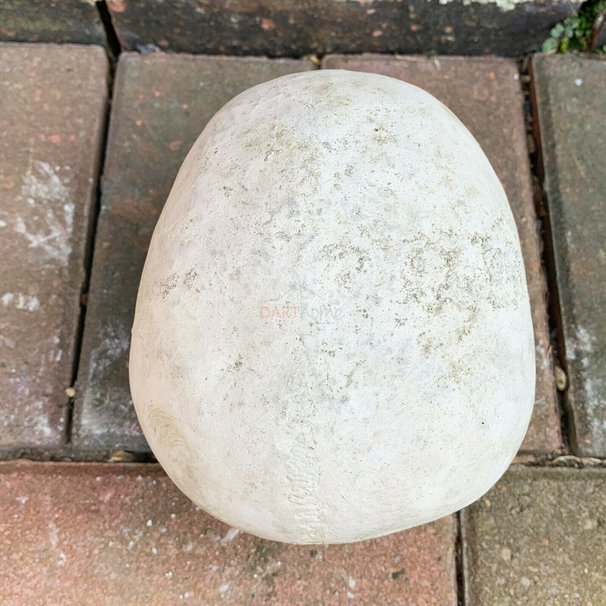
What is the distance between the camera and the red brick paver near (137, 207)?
approximately 371 millimetres
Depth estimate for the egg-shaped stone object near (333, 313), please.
approximately 265 millimetres
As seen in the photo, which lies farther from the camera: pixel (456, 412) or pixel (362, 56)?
pixel (362, 56)
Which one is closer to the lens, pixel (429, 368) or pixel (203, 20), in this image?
pixel (429, 368)
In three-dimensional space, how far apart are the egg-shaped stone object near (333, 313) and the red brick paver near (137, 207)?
approximately 152 millimetres
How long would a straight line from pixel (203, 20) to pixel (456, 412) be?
approximately 244 millimetres
